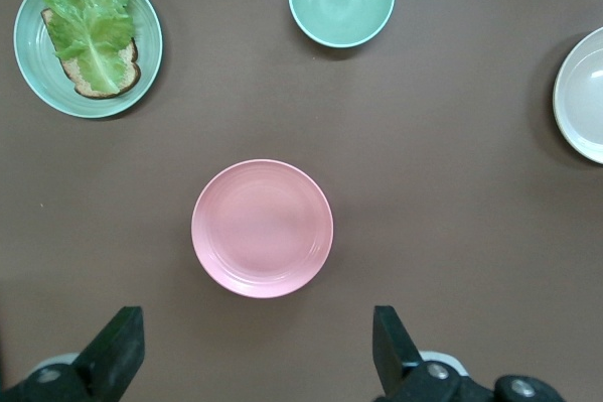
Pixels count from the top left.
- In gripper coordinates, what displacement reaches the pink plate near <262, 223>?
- 22 mm to the left, 53 mm down, 398 mm forward
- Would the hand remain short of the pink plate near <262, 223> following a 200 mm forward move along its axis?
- yes
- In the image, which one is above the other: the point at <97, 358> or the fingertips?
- the fingertips
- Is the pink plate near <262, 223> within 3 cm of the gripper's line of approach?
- no
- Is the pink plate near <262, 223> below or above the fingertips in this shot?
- above
